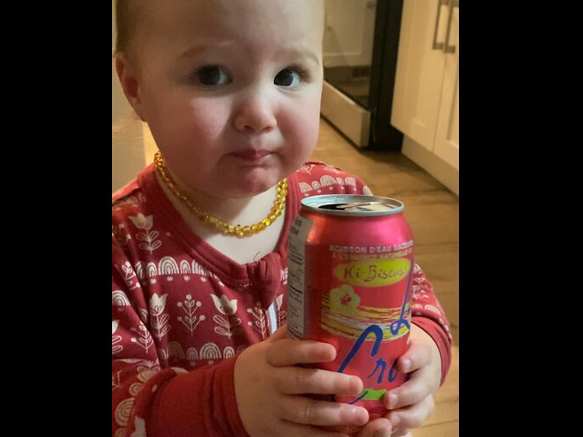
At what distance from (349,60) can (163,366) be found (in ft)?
4.92

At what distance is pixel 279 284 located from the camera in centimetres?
62

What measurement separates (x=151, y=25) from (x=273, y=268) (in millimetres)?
244

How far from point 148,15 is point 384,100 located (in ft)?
5.23

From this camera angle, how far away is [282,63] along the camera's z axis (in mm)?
516

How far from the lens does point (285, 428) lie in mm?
477

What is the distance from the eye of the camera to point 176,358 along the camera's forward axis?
0.62 metres

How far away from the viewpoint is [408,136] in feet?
6.82

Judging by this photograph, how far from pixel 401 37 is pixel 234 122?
163 cm

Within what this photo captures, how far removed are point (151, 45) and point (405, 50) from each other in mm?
1647

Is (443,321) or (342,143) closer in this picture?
(443,321)

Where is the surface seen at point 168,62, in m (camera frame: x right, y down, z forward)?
(-0.10, -0.12, 0.52)

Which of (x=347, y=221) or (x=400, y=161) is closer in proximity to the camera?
(x=347, y=221)

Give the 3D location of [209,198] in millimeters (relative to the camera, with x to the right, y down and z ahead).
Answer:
(-79, -19, 620)

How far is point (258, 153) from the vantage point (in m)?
0.53

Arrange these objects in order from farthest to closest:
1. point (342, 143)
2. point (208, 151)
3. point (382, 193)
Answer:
point (342, 143)
point (382, 193)
point (208, 151)

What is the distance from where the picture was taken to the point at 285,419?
0.47 meters

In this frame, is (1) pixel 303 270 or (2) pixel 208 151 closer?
(1) pixel 303 270

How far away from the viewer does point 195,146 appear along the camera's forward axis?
52 cm

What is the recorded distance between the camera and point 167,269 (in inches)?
23.4

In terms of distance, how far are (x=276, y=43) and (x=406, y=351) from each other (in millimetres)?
253

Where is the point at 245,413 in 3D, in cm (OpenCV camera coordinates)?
(-3, 15, 49)

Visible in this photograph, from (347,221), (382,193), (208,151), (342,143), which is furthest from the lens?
(342,143)
